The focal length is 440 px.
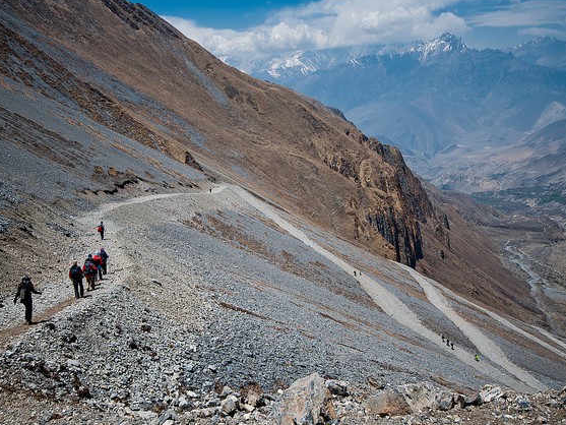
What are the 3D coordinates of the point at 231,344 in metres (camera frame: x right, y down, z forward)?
(-2.14, 5.44, 17.97)

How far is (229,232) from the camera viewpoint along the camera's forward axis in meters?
47.7

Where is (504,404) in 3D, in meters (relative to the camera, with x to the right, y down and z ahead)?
(6.58, 5.70, 12.98)

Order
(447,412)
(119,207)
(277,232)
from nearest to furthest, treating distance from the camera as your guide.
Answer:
1. (447,412)
2. (119,207)
3. (277,232)

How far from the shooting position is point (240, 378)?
1605 centimetres

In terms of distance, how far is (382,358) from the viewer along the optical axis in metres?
27.2

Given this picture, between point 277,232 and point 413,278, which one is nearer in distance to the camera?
point 277,232

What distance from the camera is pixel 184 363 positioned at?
15.4 m

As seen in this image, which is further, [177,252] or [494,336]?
[494,336]

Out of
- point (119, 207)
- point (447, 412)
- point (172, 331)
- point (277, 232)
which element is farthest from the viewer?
point (277, 232)

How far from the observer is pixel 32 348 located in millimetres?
12721

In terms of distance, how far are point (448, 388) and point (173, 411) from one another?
20514 millimetres

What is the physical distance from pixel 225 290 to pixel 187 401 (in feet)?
42.0

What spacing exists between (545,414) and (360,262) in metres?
53.1

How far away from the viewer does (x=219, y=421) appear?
484 inches

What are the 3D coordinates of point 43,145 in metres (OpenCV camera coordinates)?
(-24.57, -6.81, 44.42)

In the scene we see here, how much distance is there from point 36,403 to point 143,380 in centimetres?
324

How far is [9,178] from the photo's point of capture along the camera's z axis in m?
31.0

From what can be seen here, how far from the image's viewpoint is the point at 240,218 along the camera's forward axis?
5456cm

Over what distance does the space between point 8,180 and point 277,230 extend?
112 feet

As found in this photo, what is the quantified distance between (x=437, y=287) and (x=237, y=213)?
1725 inches

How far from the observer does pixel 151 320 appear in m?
17.3

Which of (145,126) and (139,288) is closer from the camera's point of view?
(139,288)
